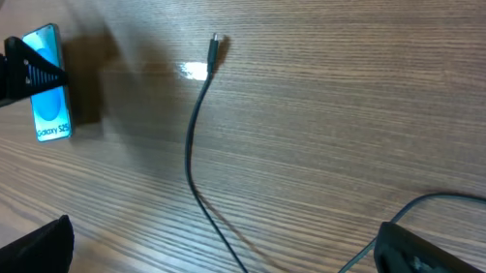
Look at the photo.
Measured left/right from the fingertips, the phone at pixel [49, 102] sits twenty-two centimetres to the left.
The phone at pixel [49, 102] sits thirty-nine centimetres from the camera.
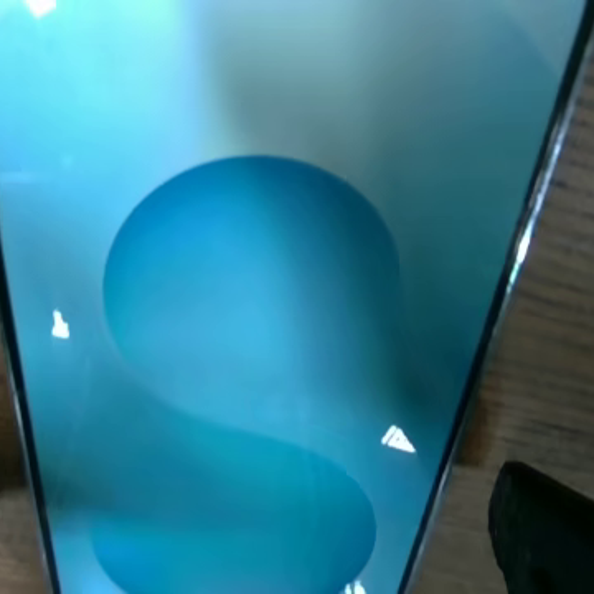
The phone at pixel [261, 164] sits seven centimetres from the camera.
